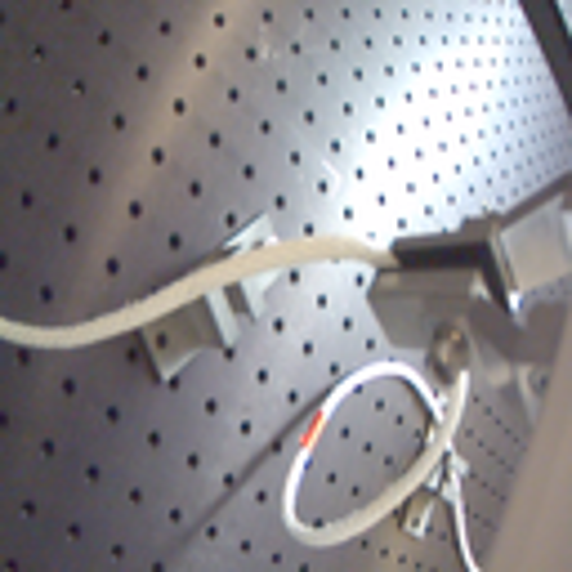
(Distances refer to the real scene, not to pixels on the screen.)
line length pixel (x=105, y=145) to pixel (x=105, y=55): 35 millimeters
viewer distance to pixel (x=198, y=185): 264 millimeters
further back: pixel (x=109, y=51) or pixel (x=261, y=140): pixel (x=261, y=140)
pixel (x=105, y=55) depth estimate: 212 millimeters
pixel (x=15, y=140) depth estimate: 187 millimeters
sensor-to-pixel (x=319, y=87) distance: 292 millimeters
